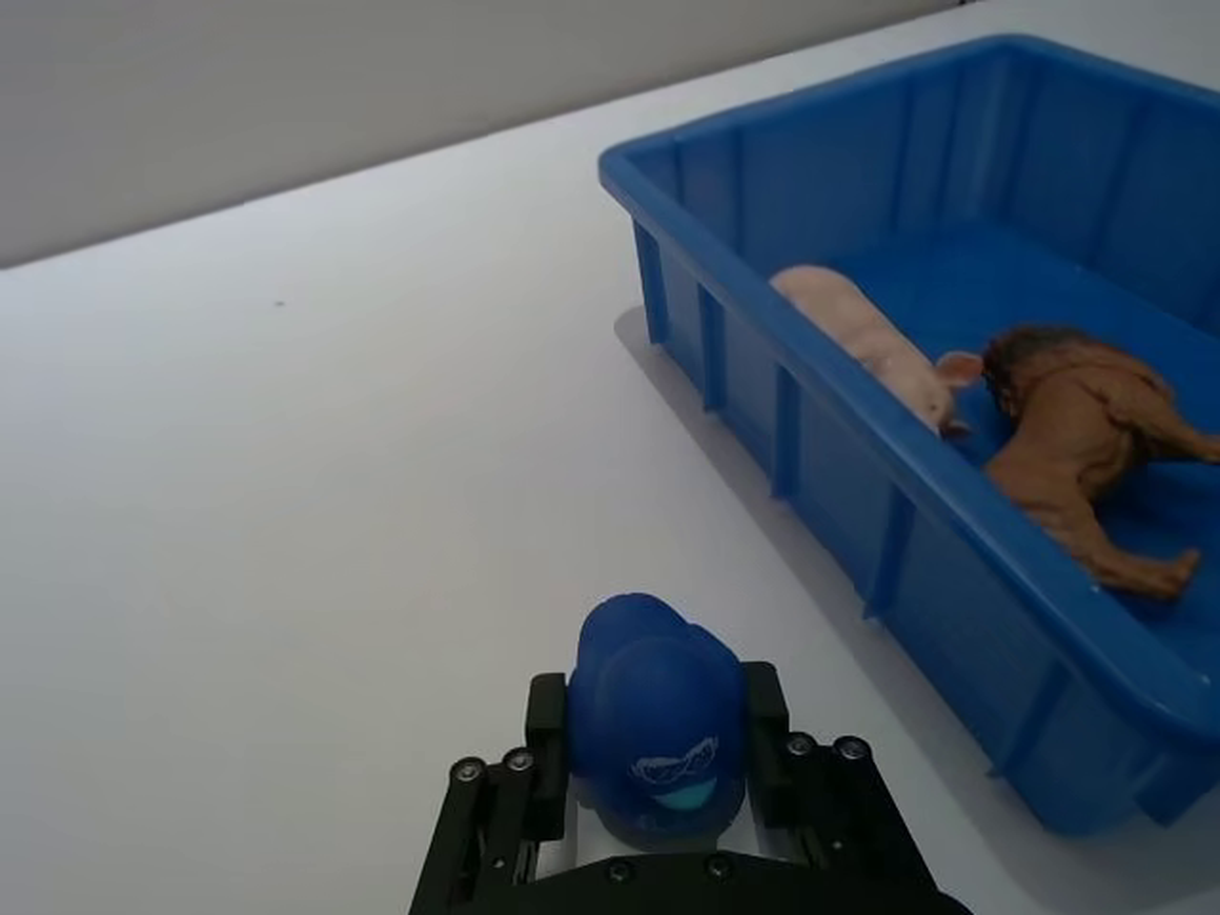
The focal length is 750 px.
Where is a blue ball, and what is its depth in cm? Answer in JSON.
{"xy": [658, 715], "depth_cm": 13.6}
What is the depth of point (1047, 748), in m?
0.142
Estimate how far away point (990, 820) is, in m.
0.157
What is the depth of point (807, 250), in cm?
29.0
